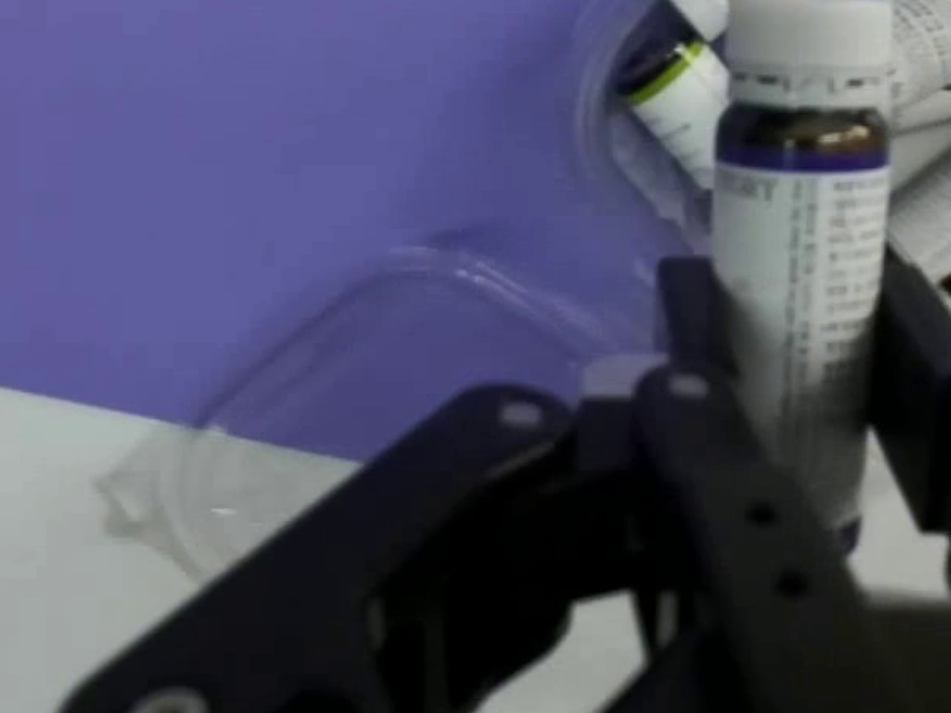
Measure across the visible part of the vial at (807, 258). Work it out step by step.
Real size ≈ 2.3 cm
Edge pixels: (711, 253), (883, 263)
Size in pixels = √((883 - 711)² + (263 - 253)²) = 172 px
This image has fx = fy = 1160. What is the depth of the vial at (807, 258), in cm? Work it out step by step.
Depth = focal length × real size / size in pixels = 1160 × 2.3 / 172 = 15.5 cm
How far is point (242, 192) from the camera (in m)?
0.298
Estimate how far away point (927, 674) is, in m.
0.089
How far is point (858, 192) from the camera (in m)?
0.153
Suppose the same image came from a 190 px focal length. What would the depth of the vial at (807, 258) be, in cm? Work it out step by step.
Depth = focal length × real size / size in pixels = 190 × 2.3 / 172 = 2.5 cm
